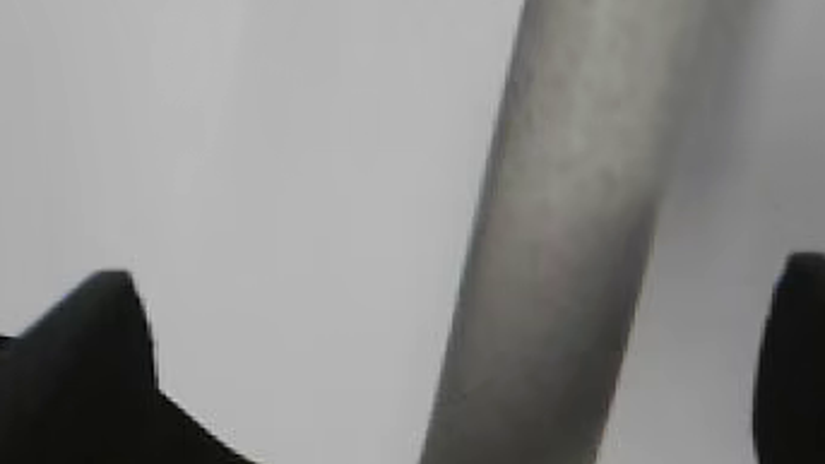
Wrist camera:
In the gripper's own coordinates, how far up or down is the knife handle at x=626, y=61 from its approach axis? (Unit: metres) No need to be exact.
Up by 0.03 metres.
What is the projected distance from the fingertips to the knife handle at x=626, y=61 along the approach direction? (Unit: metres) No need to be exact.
0.01 metres.
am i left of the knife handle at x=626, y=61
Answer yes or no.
Yes.
